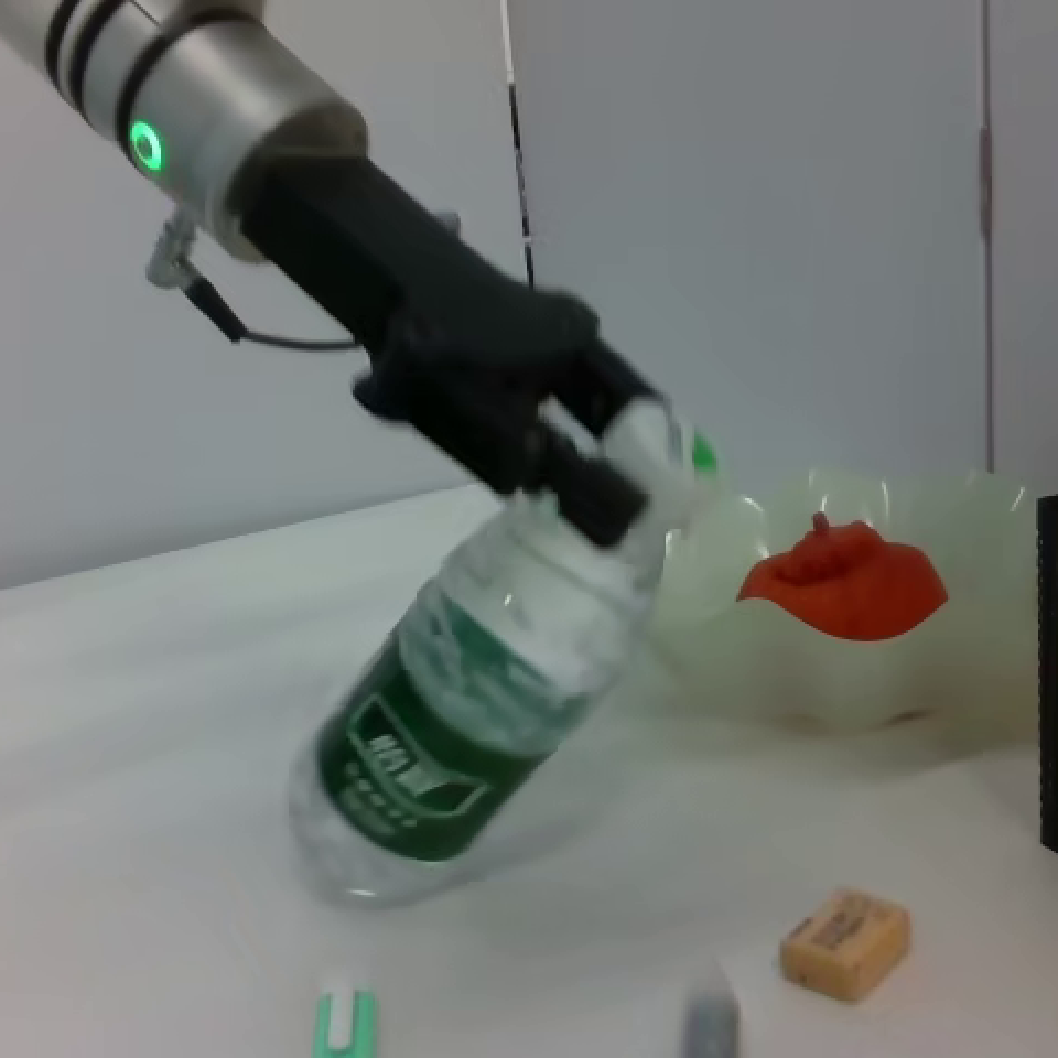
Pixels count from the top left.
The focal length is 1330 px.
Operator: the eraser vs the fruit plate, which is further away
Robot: The fruit plate
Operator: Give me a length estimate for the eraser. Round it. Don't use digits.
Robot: Three centimetres
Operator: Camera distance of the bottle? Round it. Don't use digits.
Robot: Thirty-six centimetres
